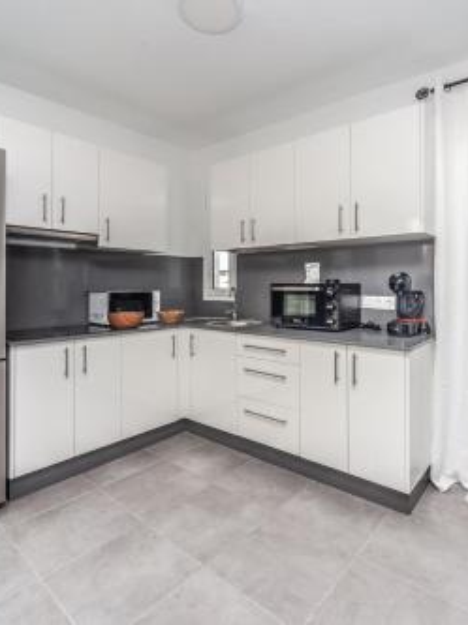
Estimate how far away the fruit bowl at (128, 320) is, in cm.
270.7
